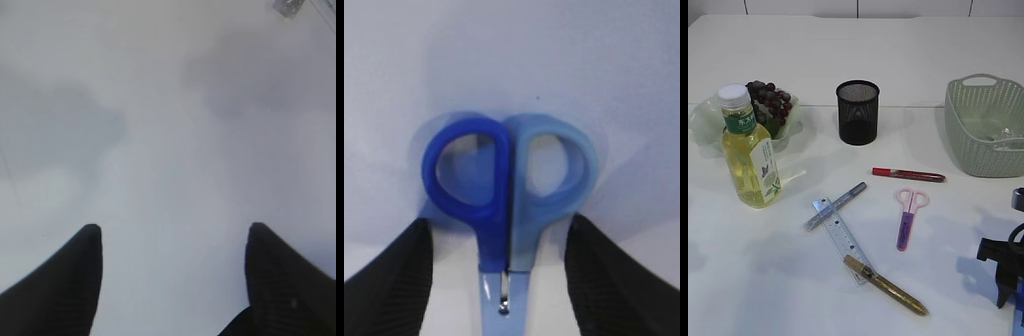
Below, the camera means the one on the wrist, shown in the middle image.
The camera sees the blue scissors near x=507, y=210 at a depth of 11 centimetres.
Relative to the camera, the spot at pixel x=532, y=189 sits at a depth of 11 centimetres.
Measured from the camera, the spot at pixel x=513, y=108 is 10 centimetres away.
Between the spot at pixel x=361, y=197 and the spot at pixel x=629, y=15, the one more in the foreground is the spot at pixel x=629, y=15.
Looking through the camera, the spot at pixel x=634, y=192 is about 11 centimetres away.
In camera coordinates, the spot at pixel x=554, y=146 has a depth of 10 centimetres.
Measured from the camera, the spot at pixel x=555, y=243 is 12 centimetres away.
